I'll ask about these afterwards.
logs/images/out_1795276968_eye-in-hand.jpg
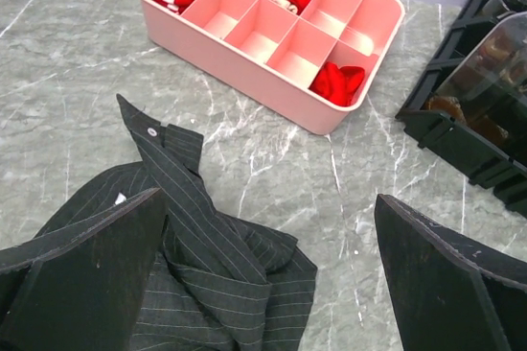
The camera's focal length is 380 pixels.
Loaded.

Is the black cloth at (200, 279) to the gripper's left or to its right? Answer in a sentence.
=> In the photo, the black cloth at (200, 279) is found to the left of the gripper.
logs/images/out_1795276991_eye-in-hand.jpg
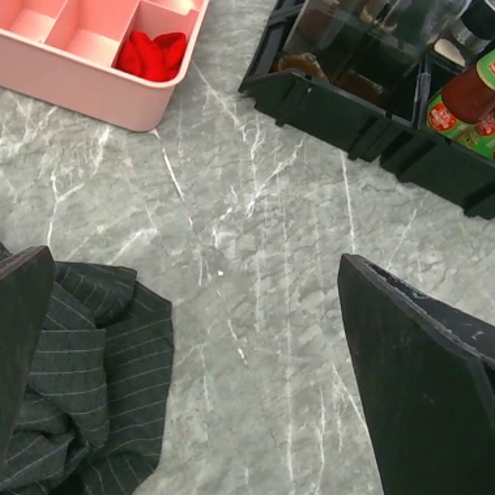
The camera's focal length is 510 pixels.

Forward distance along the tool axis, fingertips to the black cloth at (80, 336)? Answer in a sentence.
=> For the fingertips to be even with the black cloth at (80, 336), the arm must advance 4.9 cm.
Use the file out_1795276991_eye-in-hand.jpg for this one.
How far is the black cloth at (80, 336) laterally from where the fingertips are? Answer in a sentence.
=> With respect to the gripper tips, the lateral displacement of the black cloth at (80, 336) is 7.5 cm to the left.
